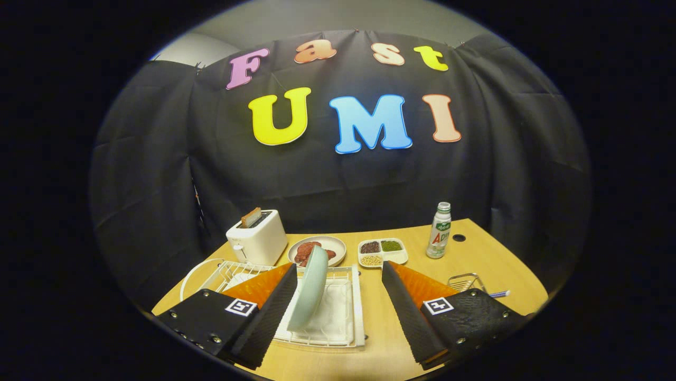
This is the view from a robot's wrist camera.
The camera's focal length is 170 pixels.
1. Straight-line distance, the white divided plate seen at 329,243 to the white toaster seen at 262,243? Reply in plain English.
From the white divided plate seen at 329,243 to the white toaster seen at 262,243 it is 24.0 centimetres.
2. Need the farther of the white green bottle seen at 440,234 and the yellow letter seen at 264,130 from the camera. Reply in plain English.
Between the white green bottle seen at 440,234 and the yellow letter seen at 264,130, the more distant from the lens is the yellow letter.
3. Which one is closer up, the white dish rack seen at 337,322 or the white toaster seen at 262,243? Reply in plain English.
When the white dish rack seen at 337,322 and the white toaster seen at 262,243 are compared by distance to the camera, the closer is the white dish rack.
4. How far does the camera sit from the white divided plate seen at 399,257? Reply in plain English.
The depth at the white divided plate seen at 399,257 is 47.4 centimetres.
